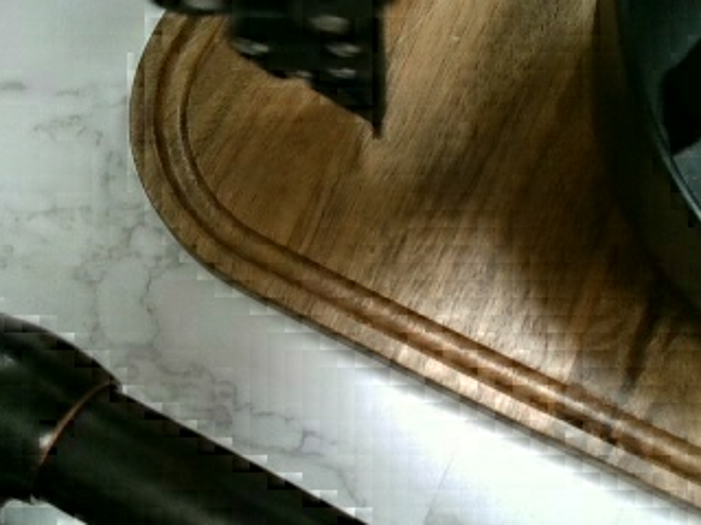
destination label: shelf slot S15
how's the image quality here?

it's a bit soft and blocky, with visible compression artifacts and a bright glare near the bottom.

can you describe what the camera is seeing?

a wooden board with a rounded corner and a groove along its edge lies on a pale, marble-look surface. a dark, rounded object sits at the right edge, and a black tube-like thing with a thin coppery line is in the lower left. a dark jagged part, probably the gripper, pokes in from the top.

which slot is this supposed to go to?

slot S15

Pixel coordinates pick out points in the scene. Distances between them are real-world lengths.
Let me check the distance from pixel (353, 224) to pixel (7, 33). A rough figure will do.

My estimate is 0.13 m.

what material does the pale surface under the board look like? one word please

marble

